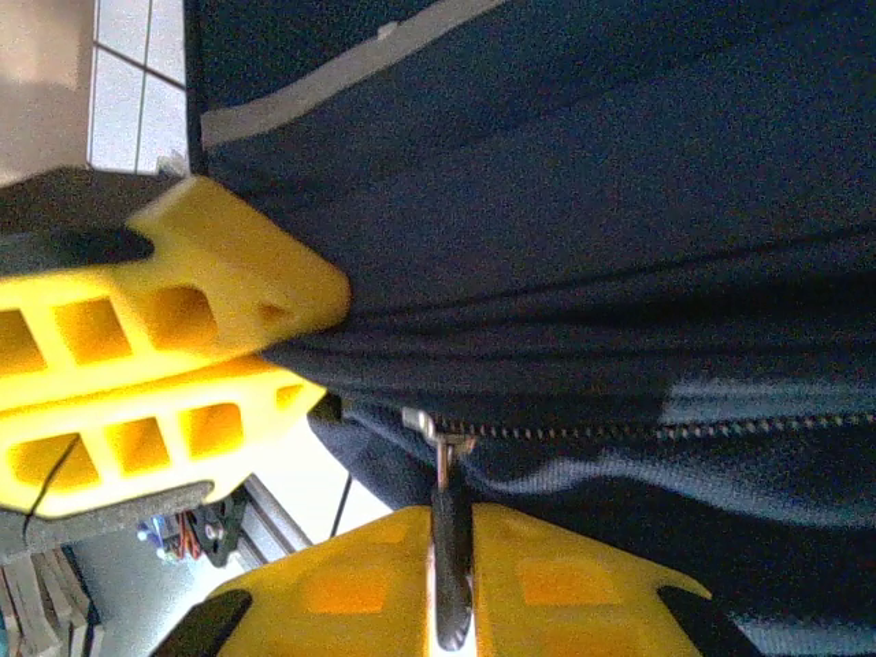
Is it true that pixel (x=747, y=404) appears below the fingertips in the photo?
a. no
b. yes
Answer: a
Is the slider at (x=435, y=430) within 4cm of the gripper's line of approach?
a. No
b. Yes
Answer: b
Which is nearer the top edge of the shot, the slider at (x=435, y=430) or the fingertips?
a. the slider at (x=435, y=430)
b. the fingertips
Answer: a
